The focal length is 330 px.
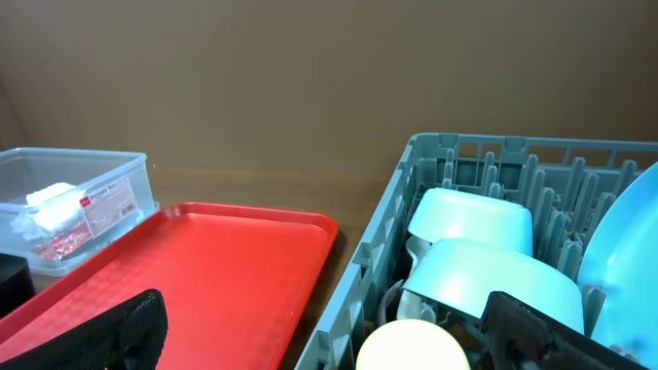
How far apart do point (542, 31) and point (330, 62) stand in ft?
1.041

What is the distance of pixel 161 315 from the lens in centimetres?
9.3

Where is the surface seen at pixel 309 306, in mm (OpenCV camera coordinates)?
(-17, 129, 351)

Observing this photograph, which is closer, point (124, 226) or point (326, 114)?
point (124, 226)

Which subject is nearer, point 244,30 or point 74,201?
point 74,201

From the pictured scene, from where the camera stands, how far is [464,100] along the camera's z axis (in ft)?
1.765

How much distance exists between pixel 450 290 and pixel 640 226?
19.2 cm

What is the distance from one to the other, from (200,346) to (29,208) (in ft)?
0.865

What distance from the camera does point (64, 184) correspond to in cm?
53.1

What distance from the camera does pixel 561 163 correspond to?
484mm

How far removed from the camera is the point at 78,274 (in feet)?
1.334

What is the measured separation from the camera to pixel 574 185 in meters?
0.442

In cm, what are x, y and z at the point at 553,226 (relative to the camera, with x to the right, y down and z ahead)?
(21.9, 4.1, 31.8)

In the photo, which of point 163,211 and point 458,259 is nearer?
point 458,259

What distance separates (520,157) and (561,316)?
0.363m

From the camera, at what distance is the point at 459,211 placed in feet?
1.003

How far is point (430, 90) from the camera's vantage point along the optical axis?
0.547 m
